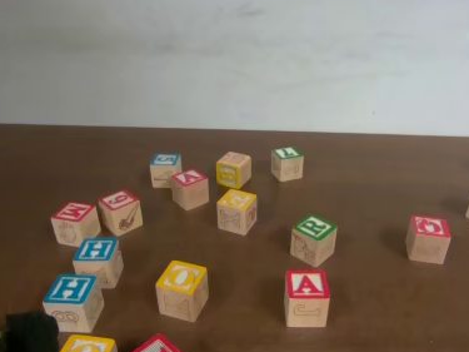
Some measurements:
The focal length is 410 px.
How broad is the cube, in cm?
3.1cm.
